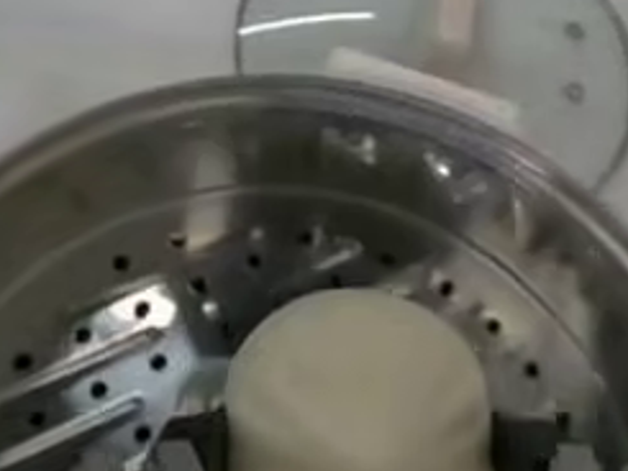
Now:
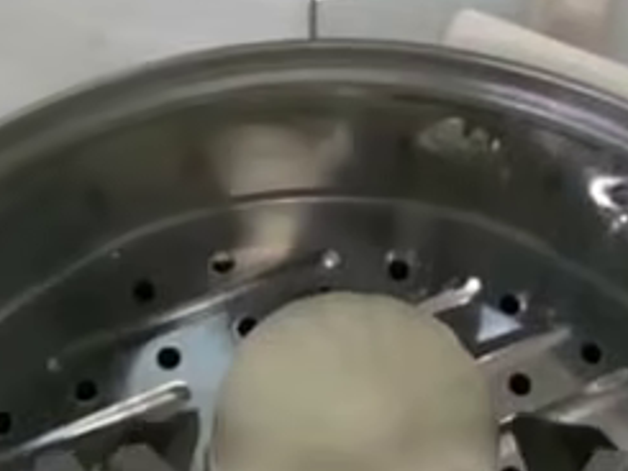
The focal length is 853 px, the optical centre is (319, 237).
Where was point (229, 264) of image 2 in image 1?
[183, 241]
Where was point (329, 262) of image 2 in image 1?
[255, 235]
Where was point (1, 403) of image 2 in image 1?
[28, 338]
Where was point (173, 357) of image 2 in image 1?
[145, 308]
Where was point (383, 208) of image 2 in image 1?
[297, 196]
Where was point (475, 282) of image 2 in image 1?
[362, 235]
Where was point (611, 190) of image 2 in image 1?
[447, 162]
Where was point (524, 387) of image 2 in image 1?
hidden
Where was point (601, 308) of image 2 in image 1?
[449, 246]
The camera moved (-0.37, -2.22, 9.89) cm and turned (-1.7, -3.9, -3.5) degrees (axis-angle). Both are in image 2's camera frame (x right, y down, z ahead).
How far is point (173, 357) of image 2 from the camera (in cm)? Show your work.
In image 1: (145, 308)
Lens distortion: small
Corrected for the turn = (145, 308) rotated by (1.7, 3.9, 3.5) degrees = (202, 273)
Disparity in y = 273 - 357 = -84 px
Pixels from centre = 273 - 237 = 36 px
Depth = (focal length * move down - pixels from centre * move ahead) / disparity = (853 * (-2.22) - 36 * 9.89) / (-84) = (-1893.66 - 356.04) / (-84) = -2249.7 / (-84) = 26.8 cm
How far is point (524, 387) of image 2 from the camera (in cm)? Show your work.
In image 1: hidden, so can't triangulate
Depth by eye ~ 26.0 cm
